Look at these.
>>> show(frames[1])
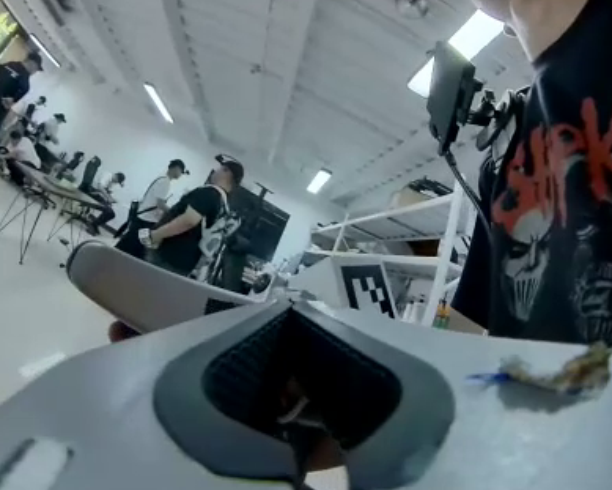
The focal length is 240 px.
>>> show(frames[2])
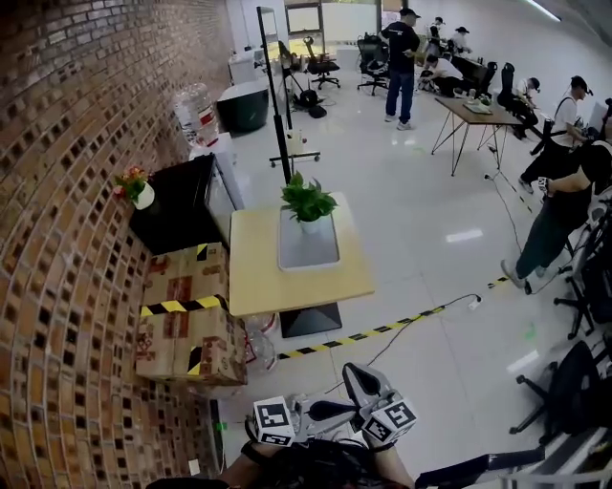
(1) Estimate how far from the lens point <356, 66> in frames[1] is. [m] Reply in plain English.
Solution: Point <356, 66> in frames[1] sits about 1.76 m away.
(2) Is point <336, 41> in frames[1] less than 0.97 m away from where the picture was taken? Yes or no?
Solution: No
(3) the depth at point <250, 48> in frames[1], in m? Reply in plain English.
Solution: Around 1.87 m.
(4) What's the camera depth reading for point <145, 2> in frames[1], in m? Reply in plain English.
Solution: Roughly 1.45 m.
